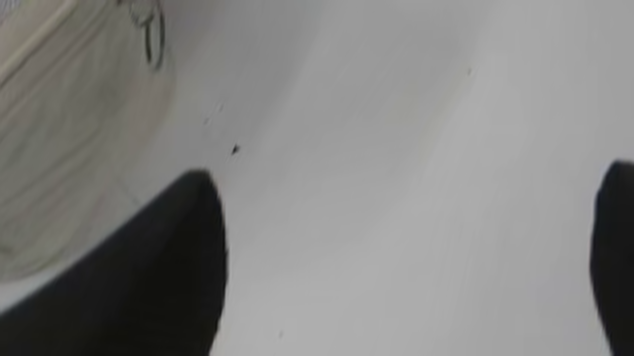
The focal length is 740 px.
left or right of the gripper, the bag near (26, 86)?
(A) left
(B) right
(A)
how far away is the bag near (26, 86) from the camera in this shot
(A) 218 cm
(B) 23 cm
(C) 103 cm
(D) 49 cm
(B)
